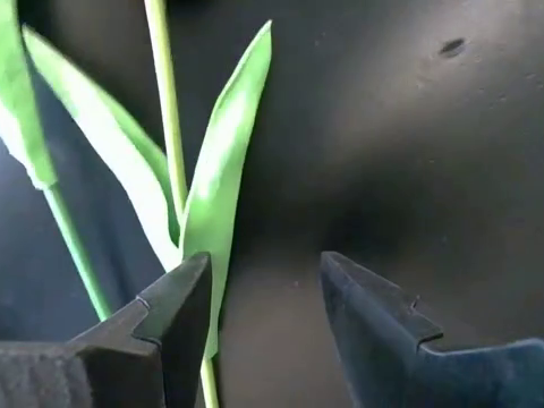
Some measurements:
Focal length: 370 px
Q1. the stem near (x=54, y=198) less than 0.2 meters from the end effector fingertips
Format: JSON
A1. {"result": true}

